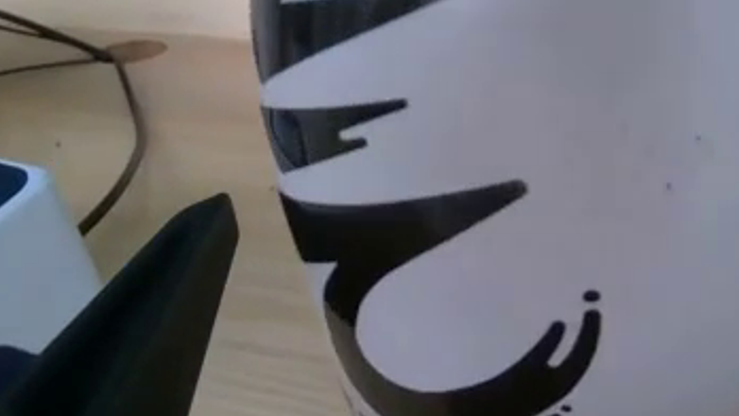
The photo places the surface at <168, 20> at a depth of 546 millimeters.
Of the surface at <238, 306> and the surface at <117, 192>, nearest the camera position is the surface at <238, 306>.
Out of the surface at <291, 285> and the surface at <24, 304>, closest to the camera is the surface at <24, 304>.
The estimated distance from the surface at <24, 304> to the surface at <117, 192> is 120 millimeters.
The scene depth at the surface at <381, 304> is 69 millimeters.
